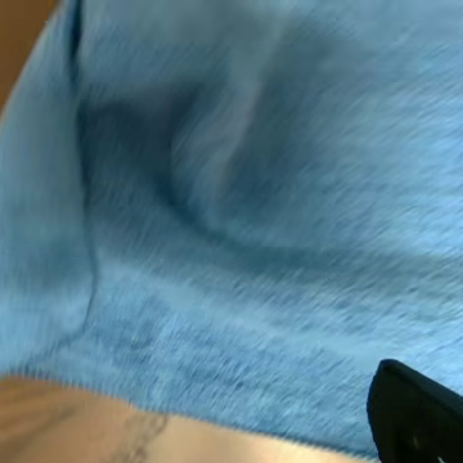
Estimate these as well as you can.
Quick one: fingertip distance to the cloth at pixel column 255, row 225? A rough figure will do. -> 9 centimeters
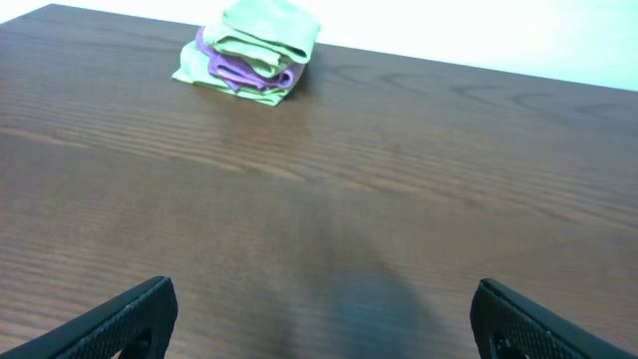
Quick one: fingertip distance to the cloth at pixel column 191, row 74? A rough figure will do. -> 41 centimeters
